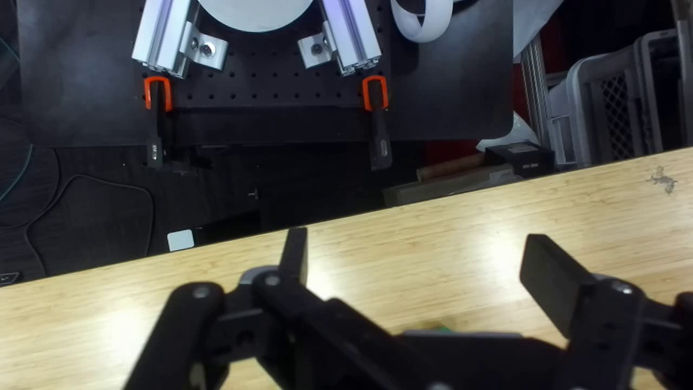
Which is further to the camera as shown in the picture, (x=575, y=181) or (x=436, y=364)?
(x=575, y=181)

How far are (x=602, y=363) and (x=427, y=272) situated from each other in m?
0.46

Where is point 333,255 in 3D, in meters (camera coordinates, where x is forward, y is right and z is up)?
(0.523, -0.017, -0.078)

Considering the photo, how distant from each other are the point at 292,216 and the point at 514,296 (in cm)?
104.4

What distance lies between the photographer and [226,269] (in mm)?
530

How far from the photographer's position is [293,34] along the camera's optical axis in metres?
0.55

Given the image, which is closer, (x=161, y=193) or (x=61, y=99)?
(x=61, y=99)

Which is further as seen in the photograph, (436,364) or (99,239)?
(99,239)

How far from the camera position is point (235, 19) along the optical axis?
1.741ft

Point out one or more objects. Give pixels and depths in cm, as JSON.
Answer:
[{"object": "table", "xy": [617, 217], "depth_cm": 53.7}]

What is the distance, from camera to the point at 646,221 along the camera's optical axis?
53.9 cm

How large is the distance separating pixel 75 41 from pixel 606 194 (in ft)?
2.45

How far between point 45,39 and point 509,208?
0.67 metres

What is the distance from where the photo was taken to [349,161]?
1.49m

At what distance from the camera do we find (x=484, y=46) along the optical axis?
0.59m

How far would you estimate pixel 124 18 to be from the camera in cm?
54.2

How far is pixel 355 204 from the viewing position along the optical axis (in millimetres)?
1484

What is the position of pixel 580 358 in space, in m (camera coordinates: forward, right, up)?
(0.078, 0.046, -0.032)
